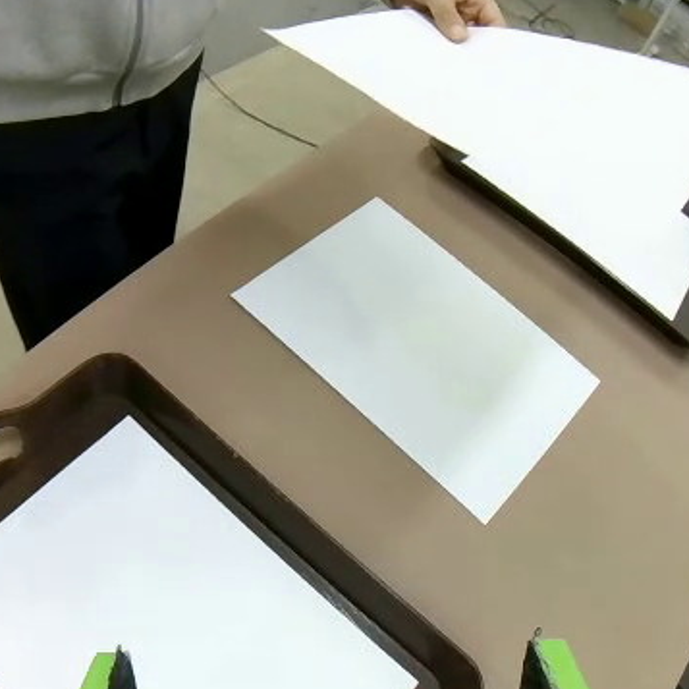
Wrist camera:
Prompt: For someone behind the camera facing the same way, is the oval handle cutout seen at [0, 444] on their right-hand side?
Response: no

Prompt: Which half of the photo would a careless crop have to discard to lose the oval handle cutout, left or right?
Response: left

